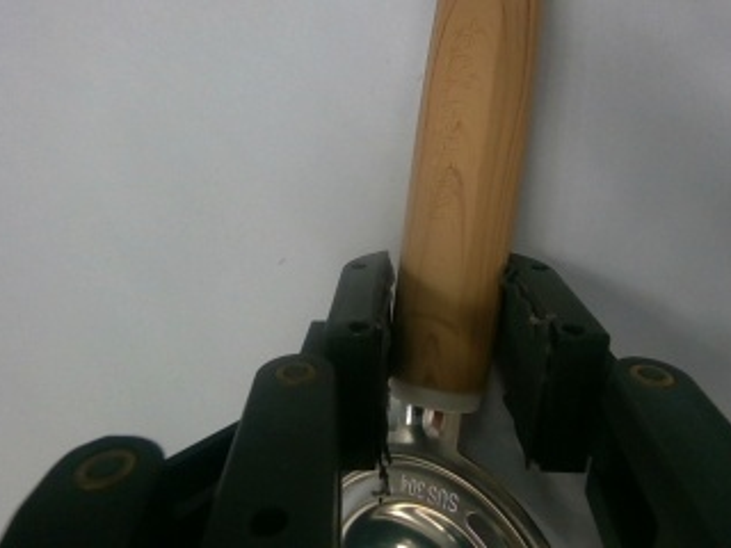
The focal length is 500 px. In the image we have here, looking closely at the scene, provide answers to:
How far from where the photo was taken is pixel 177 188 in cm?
13.5

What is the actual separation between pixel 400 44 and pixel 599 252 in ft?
0.21

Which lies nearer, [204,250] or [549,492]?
[549,492]

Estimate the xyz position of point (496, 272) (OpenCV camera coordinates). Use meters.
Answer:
(0.023, 0.000, 0.087)

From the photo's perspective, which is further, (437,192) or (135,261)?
(135,261)

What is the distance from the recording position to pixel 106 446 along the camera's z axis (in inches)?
2.45

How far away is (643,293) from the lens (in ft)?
0.33

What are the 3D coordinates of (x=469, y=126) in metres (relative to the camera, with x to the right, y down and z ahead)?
(0.018, -0.025, 0.085)

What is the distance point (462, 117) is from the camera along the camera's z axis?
0.278 ft

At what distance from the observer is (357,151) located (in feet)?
0.39

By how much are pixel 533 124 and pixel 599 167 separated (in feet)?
0.06

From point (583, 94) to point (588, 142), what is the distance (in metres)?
0.01

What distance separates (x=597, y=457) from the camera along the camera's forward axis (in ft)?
0.23

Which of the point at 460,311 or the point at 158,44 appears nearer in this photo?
the point at 460,311

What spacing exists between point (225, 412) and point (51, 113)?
0.10 metres

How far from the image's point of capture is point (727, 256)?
9.4 centimetres

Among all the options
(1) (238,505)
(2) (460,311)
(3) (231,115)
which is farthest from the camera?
(3) (231,115)

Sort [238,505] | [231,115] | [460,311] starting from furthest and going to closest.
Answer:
[231,115] → [460,311] → [238,505]

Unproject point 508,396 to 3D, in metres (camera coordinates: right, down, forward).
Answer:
(0.025, 0.022, 0.086)

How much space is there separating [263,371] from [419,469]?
0.04 metres

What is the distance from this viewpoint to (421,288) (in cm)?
8.9

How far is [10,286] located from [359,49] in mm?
125

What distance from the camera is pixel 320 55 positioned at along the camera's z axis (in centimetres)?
12.2
